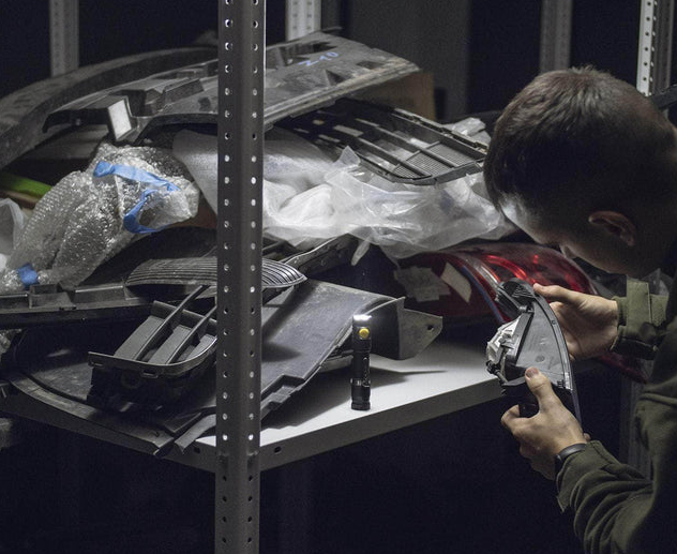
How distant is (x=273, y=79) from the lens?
197 cm

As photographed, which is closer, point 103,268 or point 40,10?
point 103,268

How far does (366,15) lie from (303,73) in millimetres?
1307

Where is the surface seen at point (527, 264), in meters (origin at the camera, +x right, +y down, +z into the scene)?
(0.36, -0.02, 1.94)

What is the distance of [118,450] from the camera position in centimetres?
238

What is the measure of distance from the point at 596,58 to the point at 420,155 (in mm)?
993

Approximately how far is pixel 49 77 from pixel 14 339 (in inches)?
39.4

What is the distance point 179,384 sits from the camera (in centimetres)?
141

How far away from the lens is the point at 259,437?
4.40 feet

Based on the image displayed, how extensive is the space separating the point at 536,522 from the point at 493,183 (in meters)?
1.28

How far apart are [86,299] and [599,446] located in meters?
0.79

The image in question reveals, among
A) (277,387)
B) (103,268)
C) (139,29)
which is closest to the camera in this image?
(277,387)

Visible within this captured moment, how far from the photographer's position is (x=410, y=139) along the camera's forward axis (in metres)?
1.96

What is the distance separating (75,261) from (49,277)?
5cm

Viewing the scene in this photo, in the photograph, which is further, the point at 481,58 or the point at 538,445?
the point at 481,58

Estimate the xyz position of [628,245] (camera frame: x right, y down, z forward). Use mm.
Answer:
(353, -38, 1238)

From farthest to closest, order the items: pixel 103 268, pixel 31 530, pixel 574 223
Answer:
1. pixel 31 530
2. pixel 103 268
3. pixel 574 223

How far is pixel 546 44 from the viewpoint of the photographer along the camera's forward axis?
2.75 meters

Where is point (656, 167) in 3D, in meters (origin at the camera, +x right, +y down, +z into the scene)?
(0.37, -0.13, 1.19)

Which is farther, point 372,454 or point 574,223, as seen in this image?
point 372,454

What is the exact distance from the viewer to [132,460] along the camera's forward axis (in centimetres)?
240

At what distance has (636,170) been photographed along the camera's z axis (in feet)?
3.91

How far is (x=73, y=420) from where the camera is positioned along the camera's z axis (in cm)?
146
